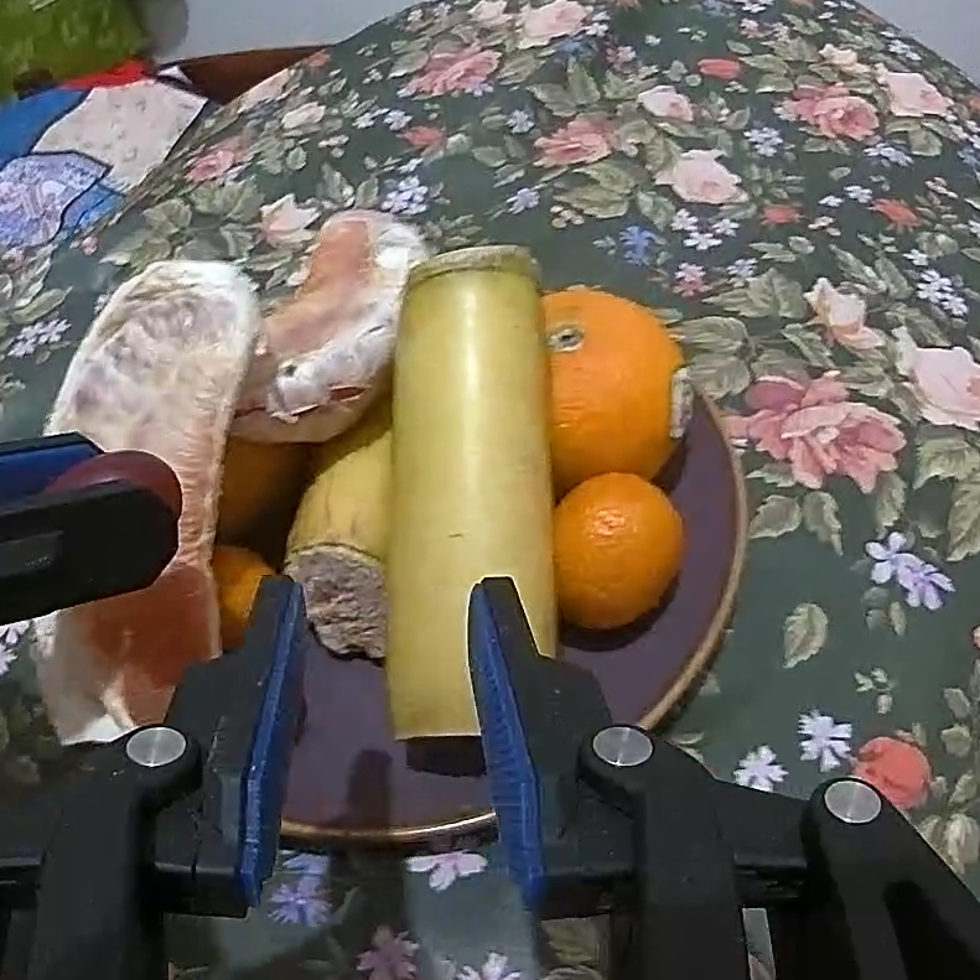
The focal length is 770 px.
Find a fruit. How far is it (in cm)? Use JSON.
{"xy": [618, 533], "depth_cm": 16.2}
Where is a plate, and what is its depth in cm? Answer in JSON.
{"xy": [356, 789], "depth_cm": 15.7}
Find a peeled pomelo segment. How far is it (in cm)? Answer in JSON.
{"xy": [322, 359], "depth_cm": 17.8}
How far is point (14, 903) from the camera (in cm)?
6.1
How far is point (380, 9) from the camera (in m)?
1.384
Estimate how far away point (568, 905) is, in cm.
6.5
